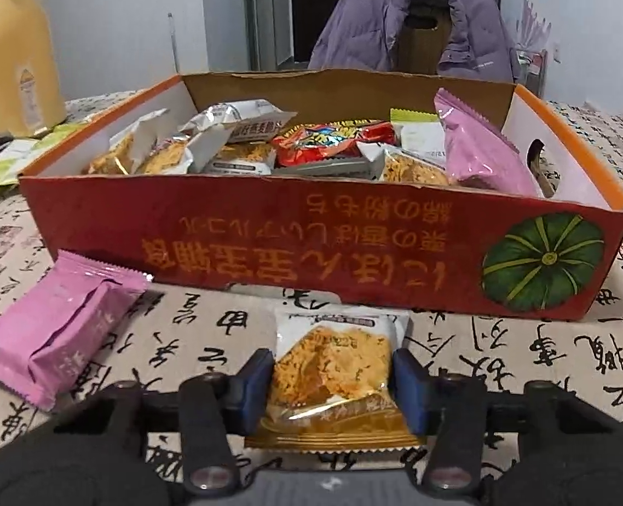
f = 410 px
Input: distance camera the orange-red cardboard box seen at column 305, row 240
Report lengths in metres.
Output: 0.178 m
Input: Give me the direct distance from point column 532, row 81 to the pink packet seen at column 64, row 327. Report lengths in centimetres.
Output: 208.3 cm
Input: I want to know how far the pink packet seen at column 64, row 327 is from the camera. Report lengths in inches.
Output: 6.5 in
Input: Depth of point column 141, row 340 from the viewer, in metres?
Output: 0.186 m
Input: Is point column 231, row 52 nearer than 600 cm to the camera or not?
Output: yes
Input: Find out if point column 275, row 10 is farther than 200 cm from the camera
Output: yes
